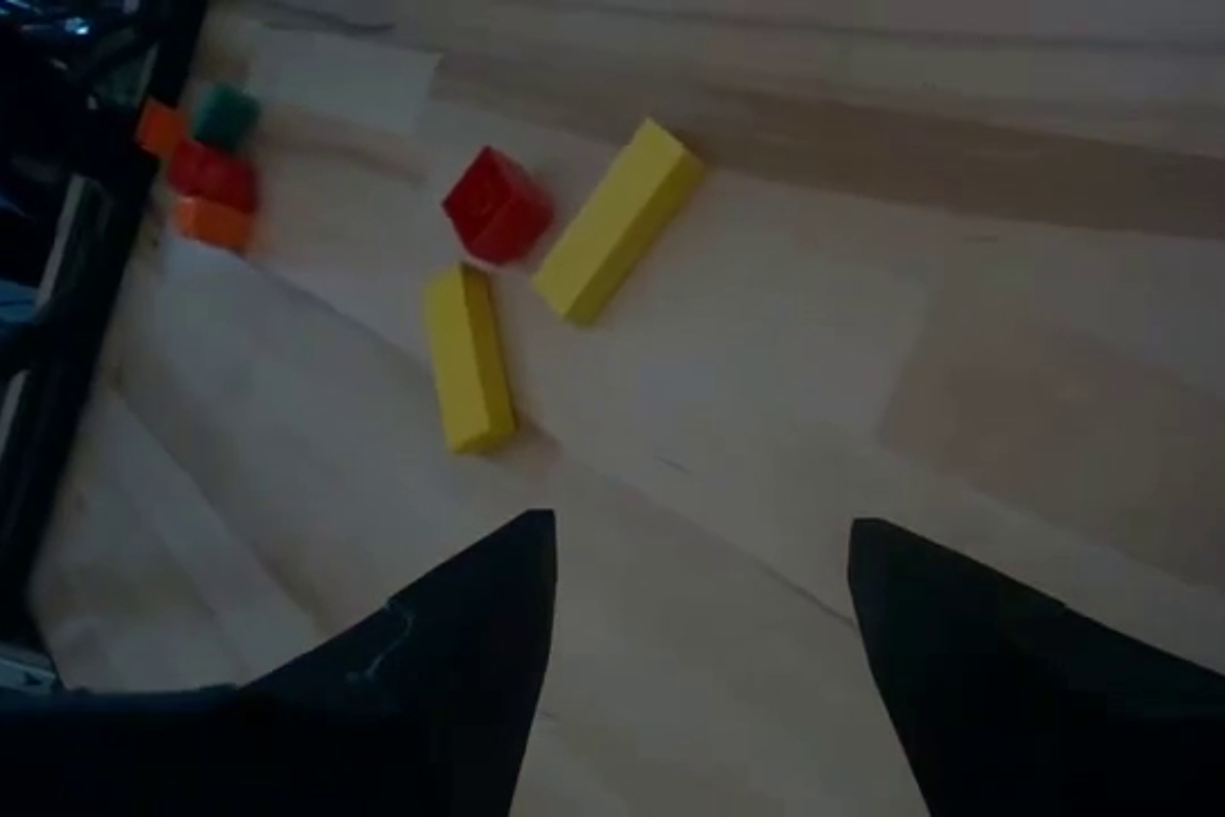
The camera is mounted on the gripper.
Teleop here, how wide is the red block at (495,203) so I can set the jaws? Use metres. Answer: 0.04 metres.
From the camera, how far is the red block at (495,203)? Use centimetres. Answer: 28 centimetres.
